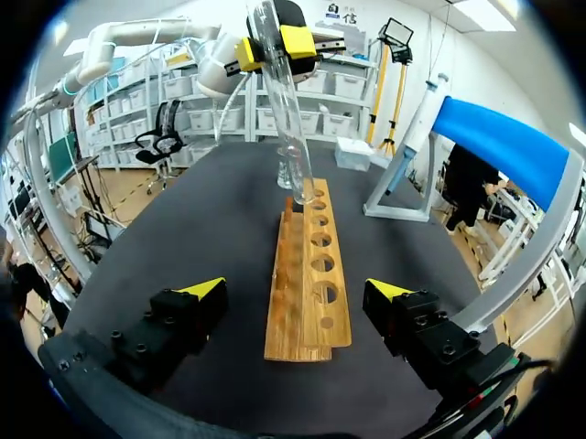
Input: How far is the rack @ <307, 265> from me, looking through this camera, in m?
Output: Its depth is about 0.163 m.
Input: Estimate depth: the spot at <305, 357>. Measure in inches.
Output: About 6.0 in.
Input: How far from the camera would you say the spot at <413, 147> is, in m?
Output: I'd estimate 0.239 m.
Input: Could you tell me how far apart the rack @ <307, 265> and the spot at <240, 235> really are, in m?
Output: Somewhere around 0.174 m.
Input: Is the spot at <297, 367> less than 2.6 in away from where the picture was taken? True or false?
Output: false
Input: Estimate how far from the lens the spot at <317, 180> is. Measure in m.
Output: Close to 0.294 m.
